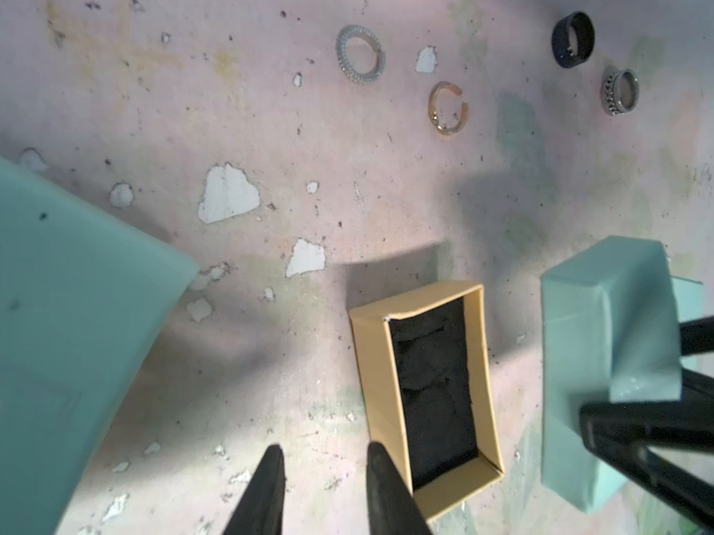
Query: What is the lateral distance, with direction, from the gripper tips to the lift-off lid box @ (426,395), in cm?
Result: Approximately 4.1 centimetres right.
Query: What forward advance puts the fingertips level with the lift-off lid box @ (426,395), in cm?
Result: 3.6 centimetres more.
